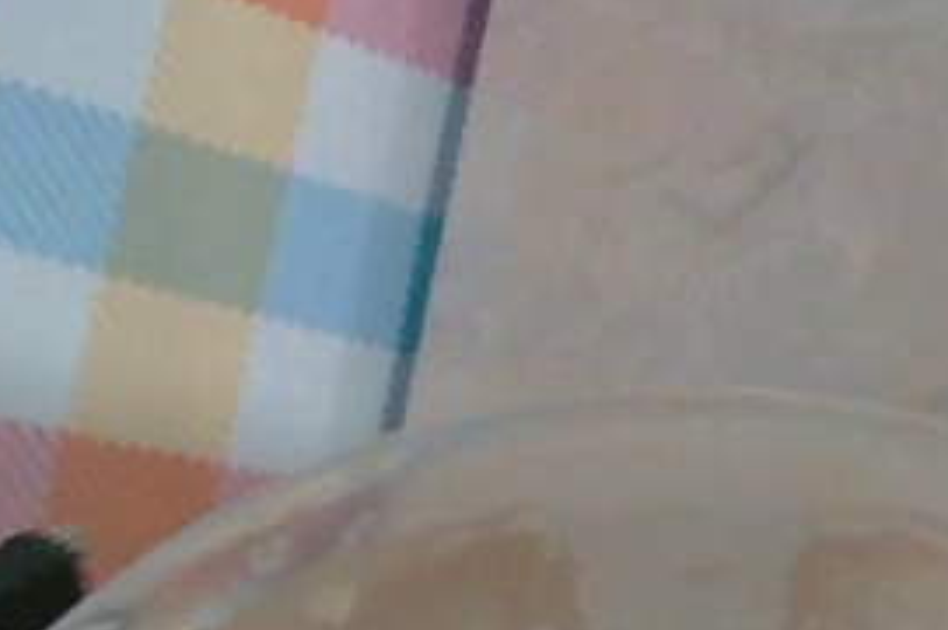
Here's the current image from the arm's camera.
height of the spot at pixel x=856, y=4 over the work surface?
0 mm
